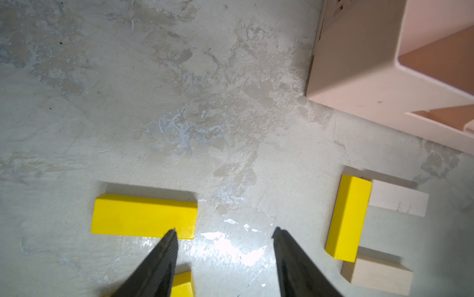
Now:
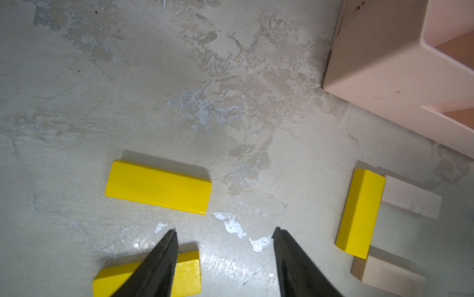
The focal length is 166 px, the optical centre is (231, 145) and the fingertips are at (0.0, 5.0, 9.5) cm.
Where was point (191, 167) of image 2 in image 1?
[177, 192]
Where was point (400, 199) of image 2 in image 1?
[387, 201]
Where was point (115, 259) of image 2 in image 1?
[110, 288]
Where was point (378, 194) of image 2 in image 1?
[365, 199]
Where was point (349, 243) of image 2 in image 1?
[338, 248]
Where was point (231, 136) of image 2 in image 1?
[214, 157]
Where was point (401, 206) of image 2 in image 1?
[388, 207]
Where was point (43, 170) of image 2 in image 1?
[27, 213]
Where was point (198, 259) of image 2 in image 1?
[190, 281]
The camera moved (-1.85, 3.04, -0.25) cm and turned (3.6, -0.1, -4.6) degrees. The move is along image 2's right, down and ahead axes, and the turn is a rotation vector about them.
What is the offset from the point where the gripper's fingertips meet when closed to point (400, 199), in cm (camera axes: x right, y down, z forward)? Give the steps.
In image 1: (387, 201)
Lens distortion: small
With the camera's turn undone = (387, 201) rotated by (-3.6, 0.1, 4.6) degrees = (386, 226)
Shift in y = 226 - 199 = 27 px
Pixels from centre = 226 - 145 = 81 px
Depth = (focal length · move down - pixels from centre · move ahead) / shift = (166 · 3.04 - 81 · (-0.25)) / 27 = (504.64 - (-20.25)) / 27 = 524.89 / 27 = 19.4 cm
Right of the camera ≈ 19.8 cm
Down from the camera ≈ 6.0 cm
From the fingertips = (right, down, depth) - fingertips = (19.8, 6.0, 19.4) - (0.0, 5.0, 9.5) = (19.8, 1.0, 9.9) cm
If I closed now, would that point be between the fingertips? no
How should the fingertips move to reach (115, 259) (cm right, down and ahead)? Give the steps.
In image 1: (110, 288)
Lens distortion: small, but non-square pixels can throw off triangulation
Depth by eye ≈ 15.7 cm
Right of the camera ≈ -11.0 cm
Down from the camera ≈ 10.2 cm
From the fingertips = (right, down, depth) - fingertips = (-11.0, 10.2, 15.7) - (0.0, 5.0, 9.5) = (-11.0, 5.2, 6.2) cm
If I closed now, would that point be between the fingertips? no
